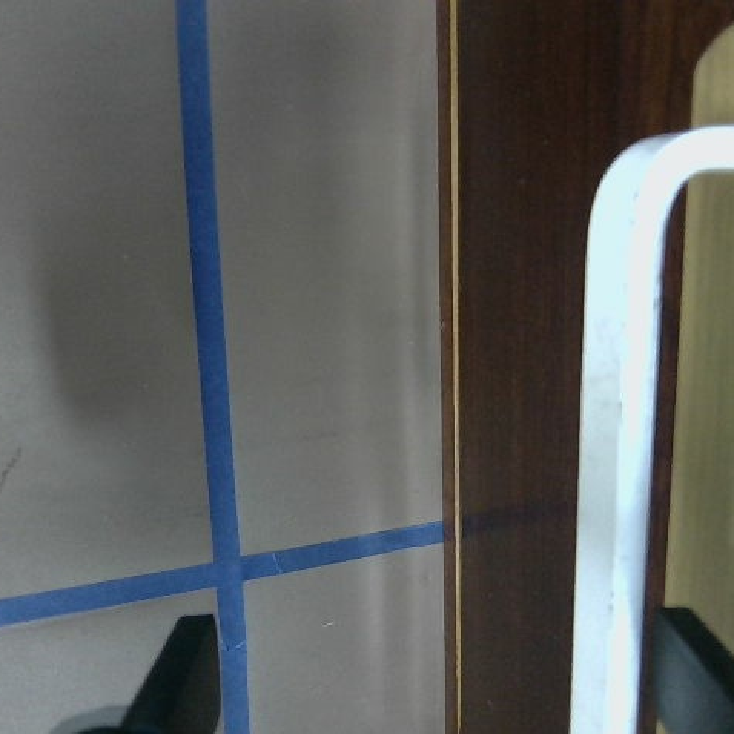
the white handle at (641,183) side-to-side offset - right 0.03 m
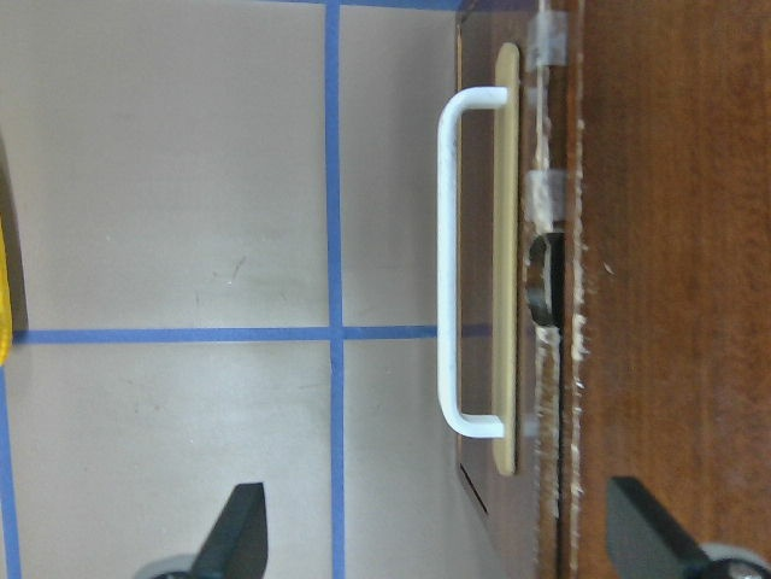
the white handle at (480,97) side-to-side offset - right 0.03 m
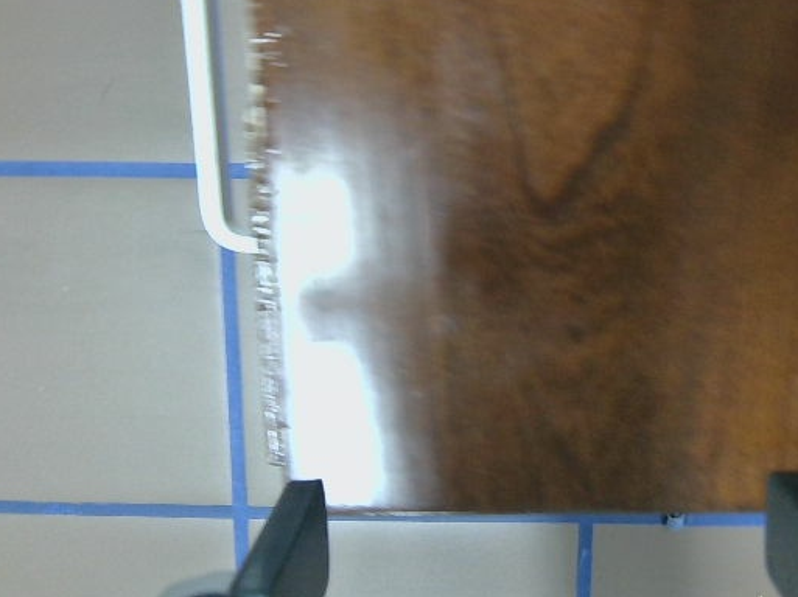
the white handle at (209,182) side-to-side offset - left 0.13 m
